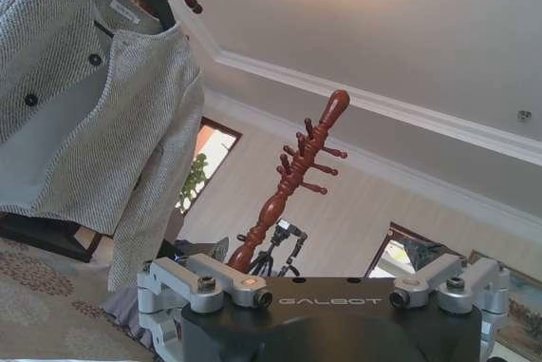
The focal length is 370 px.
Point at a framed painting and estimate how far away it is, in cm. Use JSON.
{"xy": [538, 308], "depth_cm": 296.2}
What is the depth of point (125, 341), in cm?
251.2
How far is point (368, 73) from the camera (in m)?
3.006
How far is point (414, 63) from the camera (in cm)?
257.1
